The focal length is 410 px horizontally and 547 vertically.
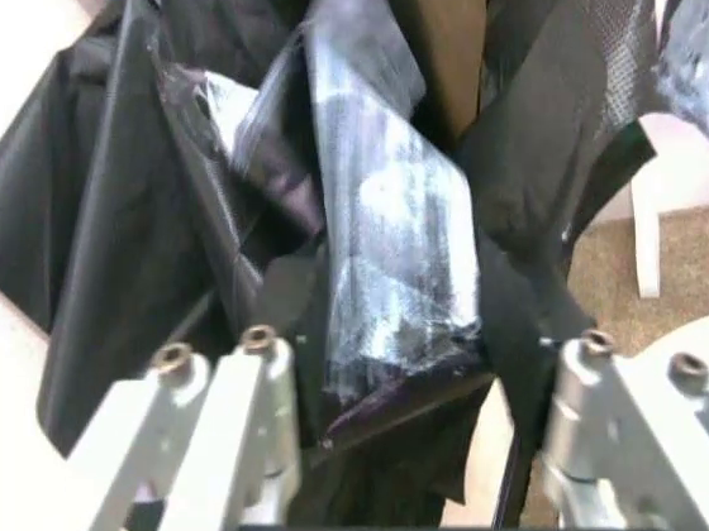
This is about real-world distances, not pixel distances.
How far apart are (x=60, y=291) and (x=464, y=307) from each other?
16.9cm

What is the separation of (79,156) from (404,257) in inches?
5.99

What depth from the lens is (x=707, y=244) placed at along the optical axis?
2.059 feet

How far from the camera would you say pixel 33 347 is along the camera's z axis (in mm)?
180

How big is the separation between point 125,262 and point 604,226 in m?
0.82

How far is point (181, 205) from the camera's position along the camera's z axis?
187mm

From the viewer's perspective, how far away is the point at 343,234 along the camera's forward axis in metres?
0.11

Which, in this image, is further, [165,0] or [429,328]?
[165,0]

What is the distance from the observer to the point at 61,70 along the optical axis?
0.590 ft

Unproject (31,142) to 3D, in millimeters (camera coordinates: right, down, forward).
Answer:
(-134, -39, 173)

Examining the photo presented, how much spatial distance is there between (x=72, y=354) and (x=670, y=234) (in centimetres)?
82.3

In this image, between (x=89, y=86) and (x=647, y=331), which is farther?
(x=647, y=331)

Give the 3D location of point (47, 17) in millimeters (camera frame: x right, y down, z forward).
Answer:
(-140, -86, 190)

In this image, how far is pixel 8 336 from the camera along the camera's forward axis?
6.87 inches

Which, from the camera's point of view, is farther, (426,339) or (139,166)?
(139,166)

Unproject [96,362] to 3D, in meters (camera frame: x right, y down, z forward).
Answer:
(-0.104, 0.029, 0.169)

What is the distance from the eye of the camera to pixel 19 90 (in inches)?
7.15

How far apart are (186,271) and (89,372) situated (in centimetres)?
4.8

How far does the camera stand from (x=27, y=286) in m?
0.17

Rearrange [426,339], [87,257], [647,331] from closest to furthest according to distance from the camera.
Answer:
[426,339] → [87,257] → [647,331]

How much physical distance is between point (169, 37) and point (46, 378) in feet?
0.38

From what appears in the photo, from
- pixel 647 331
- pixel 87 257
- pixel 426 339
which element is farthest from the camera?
pixel 647 331

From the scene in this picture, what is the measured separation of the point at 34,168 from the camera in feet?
0.56
